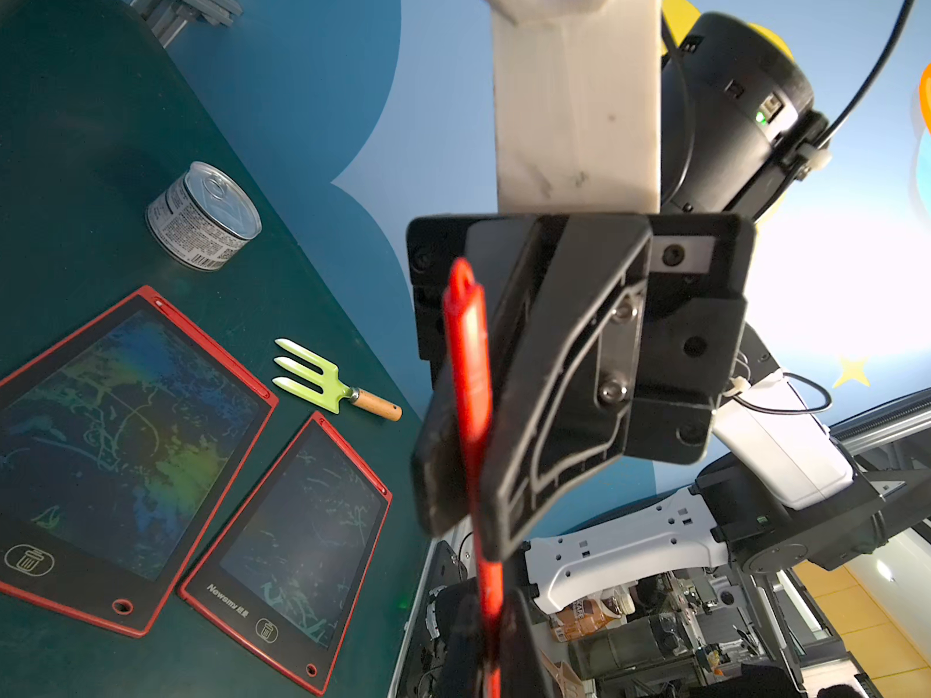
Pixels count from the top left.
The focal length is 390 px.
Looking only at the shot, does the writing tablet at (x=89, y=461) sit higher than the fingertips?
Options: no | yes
yes
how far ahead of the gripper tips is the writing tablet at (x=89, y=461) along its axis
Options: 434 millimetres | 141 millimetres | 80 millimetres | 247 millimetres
141 millimetres
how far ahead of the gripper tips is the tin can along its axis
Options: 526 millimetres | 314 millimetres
314 millimetres
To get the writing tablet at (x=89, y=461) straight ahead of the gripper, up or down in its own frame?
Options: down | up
down
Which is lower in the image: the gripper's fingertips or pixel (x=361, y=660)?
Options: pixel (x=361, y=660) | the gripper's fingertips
pixel (x=361, y=660)
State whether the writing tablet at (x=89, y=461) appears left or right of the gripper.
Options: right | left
left
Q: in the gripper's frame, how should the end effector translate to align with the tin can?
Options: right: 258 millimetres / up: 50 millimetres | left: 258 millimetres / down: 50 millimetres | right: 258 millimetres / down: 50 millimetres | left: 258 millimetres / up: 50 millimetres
left: 258 millimetres / up: 50 millimetres
